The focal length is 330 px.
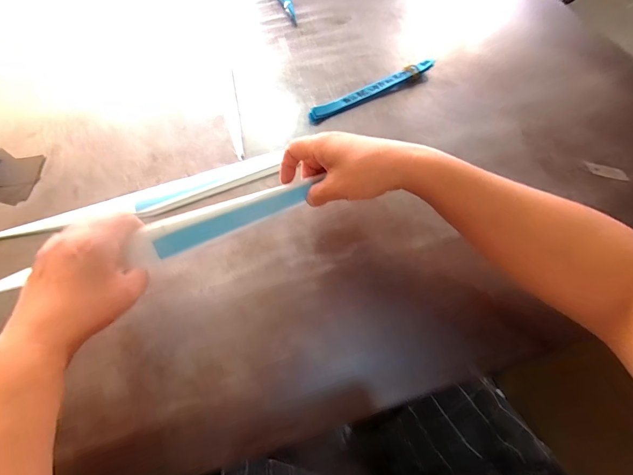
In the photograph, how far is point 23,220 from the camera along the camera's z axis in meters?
0.397

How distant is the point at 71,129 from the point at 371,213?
46.3cm

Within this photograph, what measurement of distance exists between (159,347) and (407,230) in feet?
0.966

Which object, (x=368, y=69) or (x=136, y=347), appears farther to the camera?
(x=368, y=69)

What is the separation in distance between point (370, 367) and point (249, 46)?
1.877 ft

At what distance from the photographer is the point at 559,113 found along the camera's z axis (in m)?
0.492

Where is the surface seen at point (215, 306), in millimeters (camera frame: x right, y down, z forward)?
(-106, 72, 343)

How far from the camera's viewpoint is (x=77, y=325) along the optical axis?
0.247 meters

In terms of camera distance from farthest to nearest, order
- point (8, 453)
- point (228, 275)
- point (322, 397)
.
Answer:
point (228, 275) > point (322, 397) > point (8, 453)

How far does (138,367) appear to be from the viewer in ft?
1.045

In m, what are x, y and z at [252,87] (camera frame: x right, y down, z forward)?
(-0.102, -0.239, 0.518)

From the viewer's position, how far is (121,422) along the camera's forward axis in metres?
0.291

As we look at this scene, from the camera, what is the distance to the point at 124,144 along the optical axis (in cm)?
46.3

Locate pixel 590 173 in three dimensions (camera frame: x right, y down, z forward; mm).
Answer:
(360, -84, 435)

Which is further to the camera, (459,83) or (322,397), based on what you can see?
(459,83)

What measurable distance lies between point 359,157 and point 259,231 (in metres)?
0.161

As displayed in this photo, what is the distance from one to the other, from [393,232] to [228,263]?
19.3 centimetres

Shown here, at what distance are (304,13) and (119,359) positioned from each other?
657 mm

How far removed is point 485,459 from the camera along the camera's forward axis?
41.3 cm

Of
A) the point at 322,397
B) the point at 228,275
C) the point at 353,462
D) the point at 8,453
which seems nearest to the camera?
the point at 8,453

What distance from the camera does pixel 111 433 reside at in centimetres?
28.8

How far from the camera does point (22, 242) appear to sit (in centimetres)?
38.1
